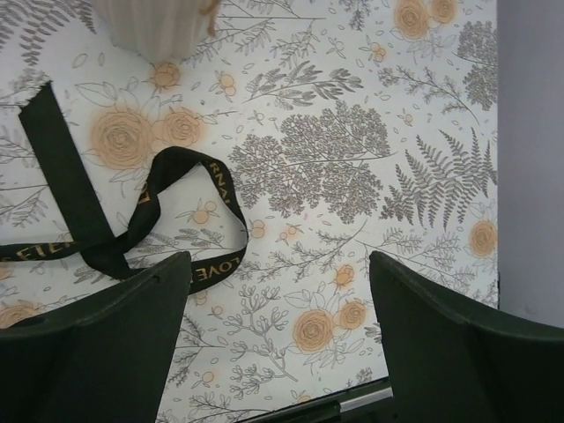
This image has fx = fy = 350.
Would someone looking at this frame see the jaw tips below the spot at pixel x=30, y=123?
yes
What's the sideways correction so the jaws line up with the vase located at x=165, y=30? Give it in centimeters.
7 left
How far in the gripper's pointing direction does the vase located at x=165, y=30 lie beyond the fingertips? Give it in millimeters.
128
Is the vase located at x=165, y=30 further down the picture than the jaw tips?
no
